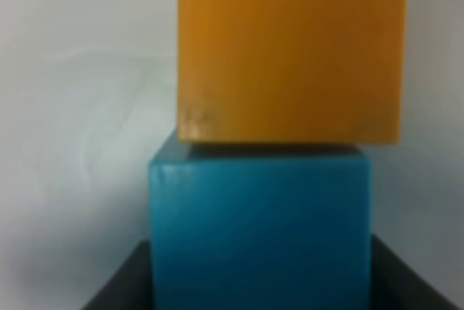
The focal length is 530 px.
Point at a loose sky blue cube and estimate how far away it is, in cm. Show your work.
Position in the image: (259, 244)
Edges: (151, 235), (369, 235)
Size in the image = 369 - 151 = 218 px
Physical size ≈ 4.1 cm
Depth = focal length · physical size / size in the image = 530 · 4.1 / 218 = 10.0 cm
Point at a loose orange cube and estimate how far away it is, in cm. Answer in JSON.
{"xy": [291, 26], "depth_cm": 9.2}
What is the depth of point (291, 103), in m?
0.094
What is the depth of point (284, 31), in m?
0.092
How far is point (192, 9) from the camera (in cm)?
9.3
